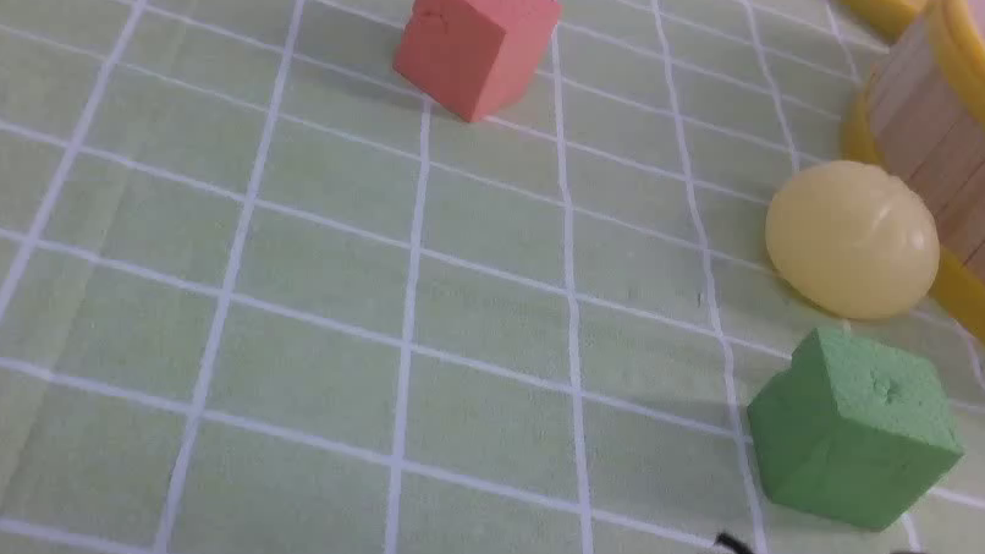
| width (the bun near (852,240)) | 2.2 inches |
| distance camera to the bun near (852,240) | 13.2 inches |
